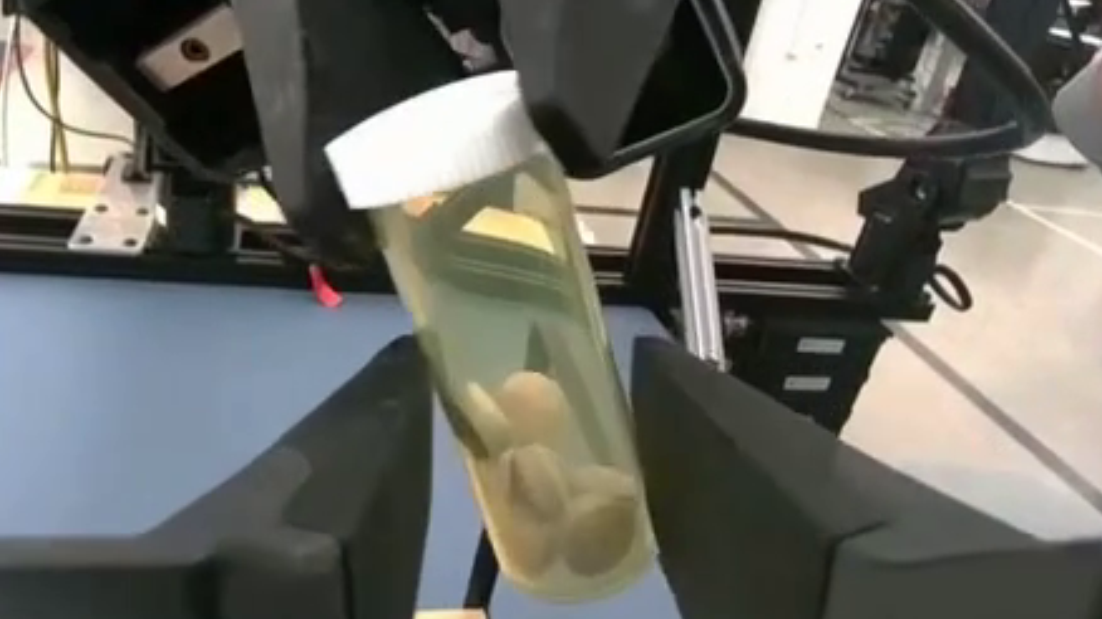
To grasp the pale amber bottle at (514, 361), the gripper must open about 0.02 m.
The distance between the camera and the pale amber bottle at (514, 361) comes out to 0.09 m.
